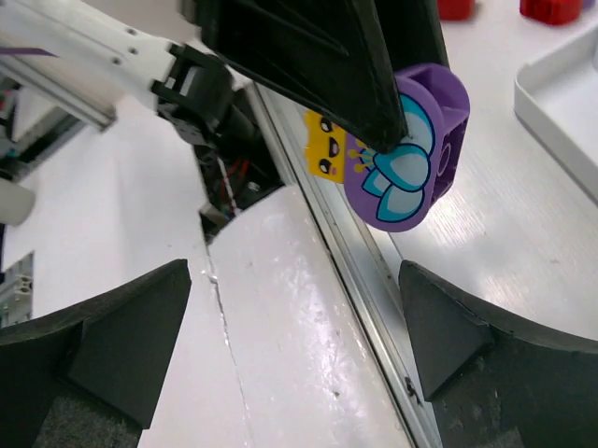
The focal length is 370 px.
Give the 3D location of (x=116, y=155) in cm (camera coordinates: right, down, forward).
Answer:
(-34.2, -11.9, 65.3)

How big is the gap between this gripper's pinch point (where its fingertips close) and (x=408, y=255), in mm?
235

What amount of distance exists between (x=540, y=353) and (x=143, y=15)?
0.734 m

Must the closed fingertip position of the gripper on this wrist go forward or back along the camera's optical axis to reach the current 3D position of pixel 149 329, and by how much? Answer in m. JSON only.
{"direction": "back", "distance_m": 0.037}

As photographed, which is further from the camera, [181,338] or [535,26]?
[181,338]

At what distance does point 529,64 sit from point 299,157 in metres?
0.262

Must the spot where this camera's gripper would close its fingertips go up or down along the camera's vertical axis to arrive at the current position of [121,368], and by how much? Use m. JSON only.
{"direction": "down", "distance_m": 0.020}

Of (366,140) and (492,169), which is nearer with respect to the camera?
(366,140)

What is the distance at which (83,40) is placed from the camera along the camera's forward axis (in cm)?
35.4

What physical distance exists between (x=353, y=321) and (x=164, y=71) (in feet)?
1.047

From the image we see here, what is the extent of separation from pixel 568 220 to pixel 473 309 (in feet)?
0.917

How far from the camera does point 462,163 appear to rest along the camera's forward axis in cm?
36.6

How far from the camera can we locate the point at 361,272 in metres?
0.384

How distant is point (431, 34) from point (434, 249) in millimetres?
241

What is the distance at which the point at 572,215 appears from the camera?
1.008 ft

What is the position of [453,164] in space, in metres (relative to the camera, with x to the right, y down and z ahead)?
(0.062, -0.024, 0.154)

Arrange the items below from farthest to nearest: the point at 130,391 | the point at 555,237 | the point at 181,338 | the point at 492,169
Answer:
the point at 181,338
the point at 492,169
the point at 555,237
the point at 130,391

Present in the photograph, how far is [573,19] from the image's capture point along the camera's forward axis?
36.3cm

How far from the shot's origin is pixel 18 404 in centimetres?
6.3

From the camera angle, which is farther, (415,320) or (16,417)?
(415,320)

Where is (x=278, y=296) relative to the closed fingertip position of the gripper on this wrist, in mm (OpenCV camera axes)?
(-25, 63, 255)

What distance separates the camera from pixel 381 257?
0.379 m

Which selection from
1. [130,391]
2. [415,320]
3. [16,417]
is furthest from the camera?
[415,320]

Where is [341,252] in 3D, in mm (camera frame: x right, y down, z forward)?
(37, 34, 402)

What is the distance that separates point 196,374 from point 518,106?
44.4 cm

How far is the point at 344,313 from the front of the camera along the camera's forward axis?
363 mm

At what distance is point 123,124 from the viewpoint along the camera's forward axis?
677 mm
